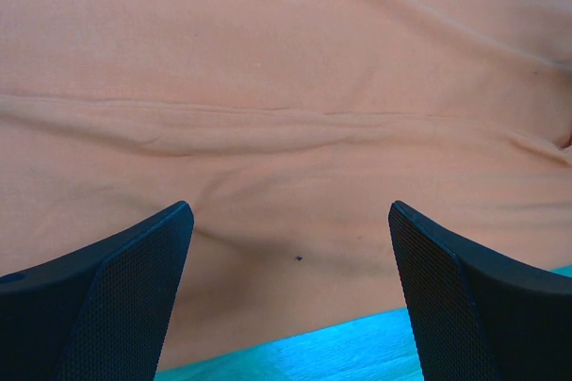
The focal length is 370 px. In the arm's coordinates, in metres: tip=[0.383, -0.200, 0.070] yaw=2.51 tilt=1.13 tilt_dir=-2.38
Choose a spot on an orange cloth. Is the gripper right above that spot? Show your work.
Orange cloth: at (289, 83)
Going straight down, the gripper lands at: (258, 219)
Gap right in the image ≈ 0.017 m
Gap up in the image ≈ 0.080 m
Image right, in the arm's axes = (cos(yaw), sin(yaw)) = (cos(2.51), sin(2.51)) = (-0.807, 0.590)
Image up, in the arm's axes = (-sin(yaw), cos(yaw)) = (-0.590, -0.807)
Move = gap right × image right + gap up × image up = 0.017 × (-0.807, 0.590) + 0.080 × (-0.590, -0.807) = (-0.061, -0.055) m
Goal = tip + move = (0.383, -0.200) + (-0.061, -0.055) = (0.322, -0.255) m
Distance to move = √((-0.061)² + (-0.055)²) = 0.082 m
Lined up (within 0.02 m)? 0.082 ≥ 0.02, so no
